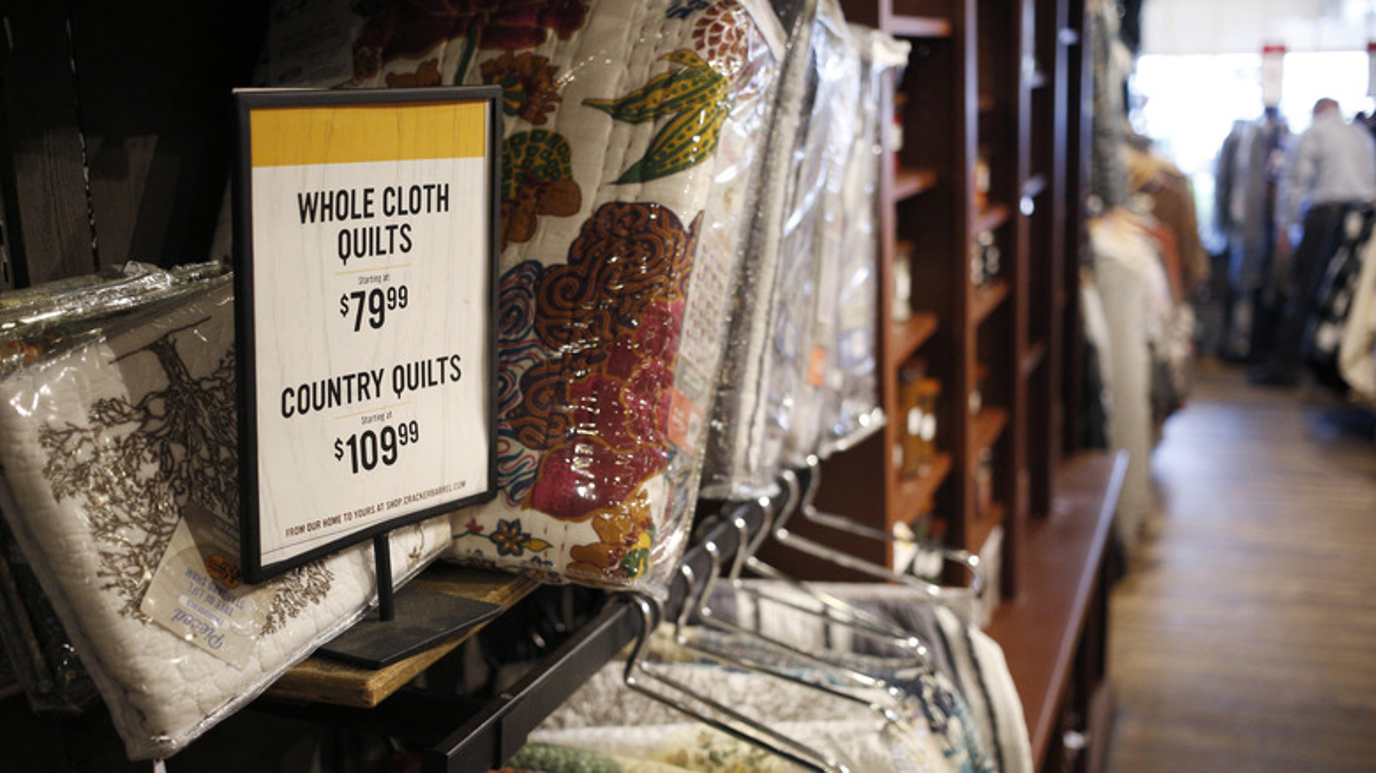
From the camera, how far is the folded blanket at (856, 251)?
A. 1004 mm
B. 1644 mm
B. 1644 mm
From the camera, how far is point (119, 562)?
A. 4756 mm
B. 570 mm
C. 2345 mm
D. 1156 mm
D. 1156 mm
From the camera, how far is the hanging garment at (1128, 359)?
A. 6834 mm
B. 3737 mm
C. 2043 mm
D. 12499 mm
B. 3737 mm
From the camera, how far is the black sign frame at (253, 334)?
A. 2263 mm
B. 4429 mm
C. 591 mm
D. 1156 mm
D. 1156 mm
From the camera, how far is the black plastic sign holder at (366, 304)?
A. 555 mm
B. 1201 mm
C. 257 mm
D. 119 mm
B. 1201 mm
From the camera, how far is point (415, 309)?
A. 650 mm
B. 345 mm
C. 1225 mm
C. 1225 mm
